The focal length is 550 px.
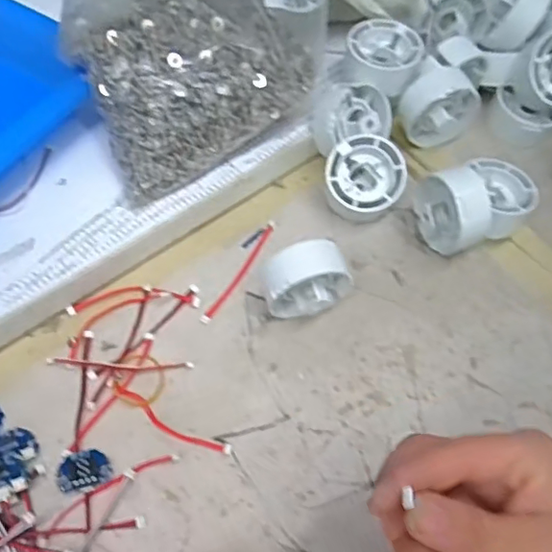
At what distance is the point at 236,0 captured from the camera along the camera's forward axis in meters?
0.377

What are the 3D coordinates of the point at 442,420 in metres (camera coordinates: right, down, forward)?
(0.101, 0.089, 0.329)

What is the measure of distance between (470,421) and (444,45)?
277 millimetres

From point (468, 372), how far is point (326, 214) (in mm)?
148

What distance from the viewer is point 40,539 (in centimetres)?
27.6

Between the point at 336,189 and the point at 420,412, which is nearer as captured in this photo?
the point at 420,412

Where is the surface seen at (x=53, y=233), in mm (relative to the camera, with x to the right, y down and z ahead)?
(-142, -26, 351)

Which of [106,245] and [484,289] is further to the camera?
[484,289]

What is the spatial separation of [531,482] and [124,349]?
23.7 centimetres

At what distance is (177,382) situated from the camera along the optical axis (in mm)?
331

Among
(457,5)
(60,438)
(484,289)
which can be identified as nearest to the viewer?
(60,438)

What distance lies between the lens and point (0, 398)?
1.037 ft

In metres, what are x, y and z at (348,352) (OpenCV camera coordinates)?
(0.047, 0.050, 0.351)

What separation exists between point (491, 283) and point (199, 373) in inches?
8.33

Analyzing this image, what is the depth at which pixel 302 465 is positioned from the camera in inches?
12.20

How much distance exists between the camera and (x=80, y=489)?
0.951ft

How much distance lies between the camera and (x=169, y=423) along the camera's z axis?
0.318 m

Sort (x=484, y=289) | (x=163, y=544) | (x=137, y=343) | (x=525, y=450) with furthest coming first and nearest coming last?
(x=484, y=289) → (x=137, y=343) → (x=163, y=544) → (x=525, y=450)

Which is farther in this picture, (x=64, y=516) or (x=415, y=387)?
(x=415, y=387)

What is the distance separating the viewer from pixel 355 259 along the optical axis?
392mm

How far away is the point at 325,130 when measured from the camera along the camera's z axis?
15.76 inches

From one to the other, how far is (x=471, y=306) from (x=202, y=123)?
0.704 ft

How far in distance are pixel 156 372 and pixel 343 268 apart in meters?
0.130
